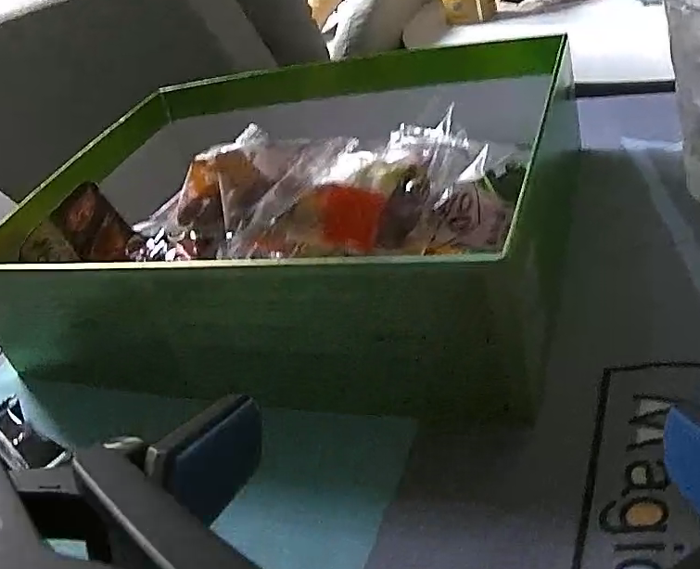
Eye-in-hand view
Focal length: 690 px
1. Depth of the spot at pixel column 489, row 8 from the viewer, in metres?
0.975 m
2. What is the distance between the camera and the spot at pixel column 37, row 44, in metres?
0.677 m
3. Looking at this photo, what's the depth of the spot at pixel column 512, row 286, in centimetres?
19.7 cm
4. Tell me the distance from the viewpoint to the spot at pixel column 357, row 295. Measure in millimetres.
218 mm
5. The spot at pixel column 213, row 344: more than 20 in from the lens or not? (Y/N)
N
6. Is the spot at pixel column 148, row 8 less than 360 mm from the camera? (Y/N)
N
